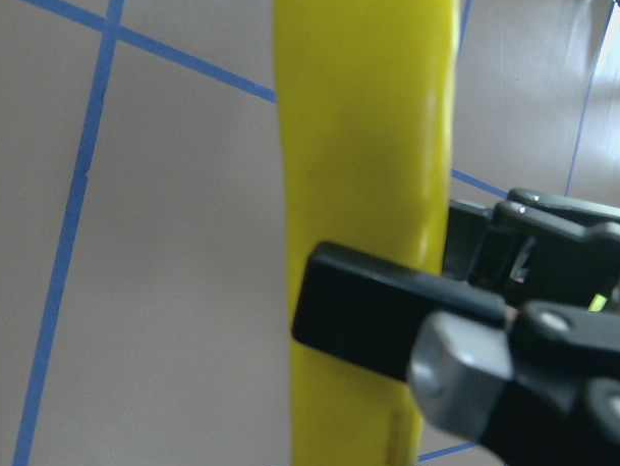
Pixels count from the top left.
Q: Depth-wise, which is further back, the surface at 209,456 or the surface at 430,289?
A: surface at 209,456
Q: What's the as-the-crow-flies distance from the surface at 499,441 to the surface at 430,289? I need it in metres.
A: 0.028
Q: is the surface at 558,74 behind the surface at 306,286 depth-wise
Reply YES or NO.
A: YES
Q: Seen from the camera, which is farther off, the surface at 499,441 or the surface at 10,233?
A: surface at 10,233
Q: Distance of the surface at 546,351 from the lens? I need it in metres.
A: 0.079
